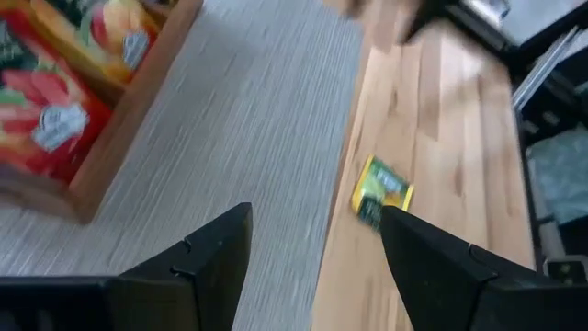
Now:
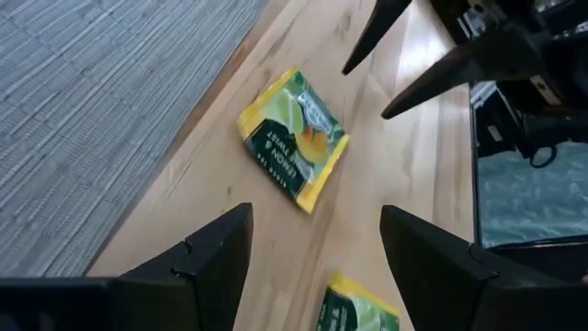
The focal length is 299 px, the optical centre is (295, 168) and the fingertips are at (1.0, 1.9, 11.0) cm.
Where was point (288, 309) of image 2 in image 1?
[398, 300]
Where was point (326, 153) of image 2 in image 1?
[401, 201]
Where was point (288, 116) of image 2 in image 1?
[375, 189]
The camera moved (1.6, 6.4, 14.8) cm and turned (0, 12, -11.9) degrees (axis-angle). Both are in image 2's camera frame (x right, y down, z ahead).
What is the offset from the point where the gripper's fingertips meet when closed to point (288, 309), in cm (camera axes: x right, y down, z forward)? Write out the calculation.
Match in image 1: (398, 300)
Lens distortion: small, but the parallax is too slight for a reliable depth
Depth by eye ~ 15.2 cm
Right of the camera = (x - centre x) * depth / focal length = (288 - 295) * 15.2 / 299 = -0.4 cm
Down from the camera = (y - centre y) * depth / focal length = (309 - 168) * 15.2 / 299 = 7.2 cm
Offset = (right, down, depth) - fingertips = (-0.4, 7.2, 15.2) - (1.0, 1.9, 11.0) = (-1.4, 5.3, 4.2) cm
Would the fingertips close on that exact spot? no
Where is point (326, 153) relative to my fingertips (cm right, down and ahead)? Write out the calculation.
Match in image 1: (401, 201)
Lens distortion: small
With the camera's turn undone = (401, 201) rotated by (0, -12, 11.9) degrees = (326, 213)
Disparity in y = 213 - 153 = 60 px
Pixels from centre = 213 - 168 = 45 px
Depth = (focal length * move down - pixels from centre * move ahead) / disparity = (299 * 6.4 - 45 * 14.8) / 60 = (1913.6 - 666) / 60 = 1247.6 / 60 = 20.8 cm
Right of the camera = (x - centre x) * depth / focal length = (326 - 295) * 20.8 / 299 = 2.2 cm
Down from the camera = (y - centre y) * depth / focal length = (153 - 168) * 20.8 / 299 = -1.0 cm
Offset = (right, down, depth) - fingertips = (2.2, -1.0, 20.8) - (1.0, 1.9, 11.0) = (1.2, -2.9, 9.8) cm
Would the fingertips close on that exact spot? no
